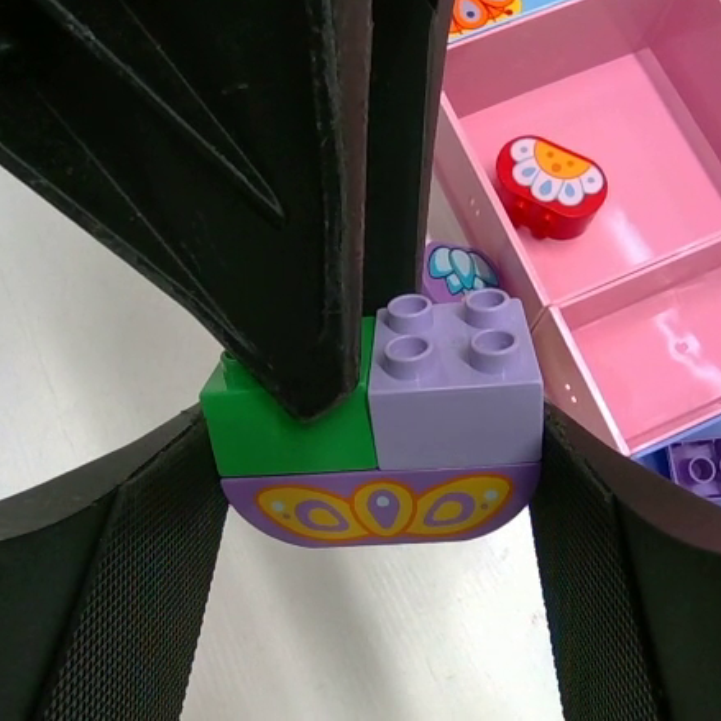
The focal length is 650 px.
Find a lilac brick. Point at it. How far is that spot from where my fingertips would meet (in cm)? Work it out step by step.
Where the fingertips would meet: pixel (380, 408), depth ≈ 14.9 cm
Lilac brick: pixel (457, 380), depth ≈ 11.7 cm
Forward = object depth - fingertip depth = 11.7 - 14.9 = -3.2 cm
Right of the fingertips ≈ 1.5 cm
Down from the fingertips ≈ -0.9 cm
Straight-line distance = √(forward² + right² + down²) = √((-3.2)² + 1.5² + (-0.9)²) = 3.6 cm
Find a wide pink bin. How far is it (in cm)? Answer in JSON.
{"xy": [639, 73], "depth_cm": 40.7}
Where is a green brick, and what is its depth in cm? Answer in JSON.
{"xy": [255, 437], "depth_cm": 12.2}
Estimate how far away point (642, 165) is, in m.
0.391
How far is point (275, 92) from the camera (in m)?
0.082
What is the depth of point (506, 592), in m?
0.332
